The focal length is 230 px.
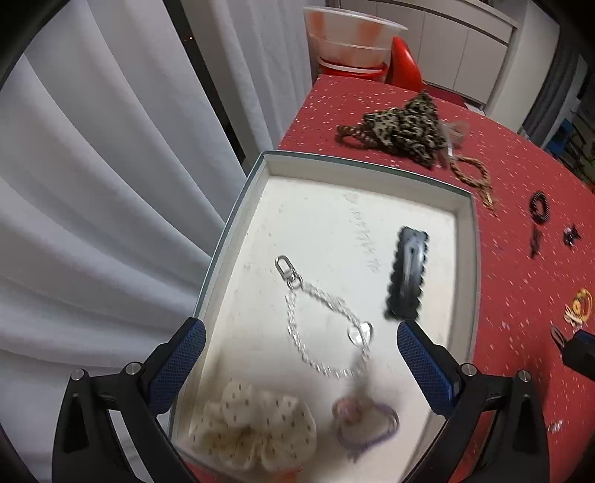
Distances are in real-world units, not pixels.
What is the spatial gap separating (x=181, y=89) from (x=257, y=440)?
16.47 inches

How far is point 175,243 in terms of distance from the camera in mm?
326

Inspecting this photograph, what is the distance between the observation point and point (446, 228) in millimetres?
192

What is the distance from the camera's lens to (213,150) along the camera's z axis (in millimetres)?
370

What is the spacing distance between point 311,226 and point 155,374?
0.17m

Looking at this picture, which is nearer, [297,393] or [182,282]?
[297,393]

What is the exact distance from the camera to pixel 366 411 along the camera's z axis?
0.479 ft

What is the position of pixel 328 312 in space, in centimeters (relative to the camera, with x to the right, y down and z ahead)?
(2.4, 4.6, 18.0)

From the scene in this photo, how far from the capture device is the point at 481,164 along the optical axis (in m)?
0.21

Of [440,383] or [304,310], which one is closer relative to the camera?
[440,383]

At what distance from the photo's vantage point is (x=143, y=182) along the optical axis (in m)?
0.26

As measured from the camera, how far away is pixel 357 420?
0.14 meters

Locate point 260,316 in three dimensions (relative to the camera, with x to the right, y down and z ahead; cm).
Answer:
(-3.2, 5.2, 18.5)

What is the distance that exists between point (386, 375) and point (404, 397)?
0.03 meters

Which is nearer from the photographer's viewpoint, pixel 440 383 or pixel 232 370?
pixel 440 383

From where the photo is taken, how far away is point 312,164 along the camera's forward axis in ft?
0.68

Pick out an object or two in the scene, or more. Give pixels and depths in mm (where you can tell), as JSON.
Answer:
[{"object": "black scalloped hair clip", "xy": [406, 277], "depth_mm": 174}, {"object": "cream dotted scrunchie", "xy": [257, 424], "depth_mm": 130}, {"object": "purple hair tie", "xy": [366, 427]}, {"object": "shallow white box", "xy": [469, 260], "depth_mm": 159}, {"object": "silver chain", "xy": [320, 316]}]

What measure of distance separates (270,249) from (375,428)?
0.18m
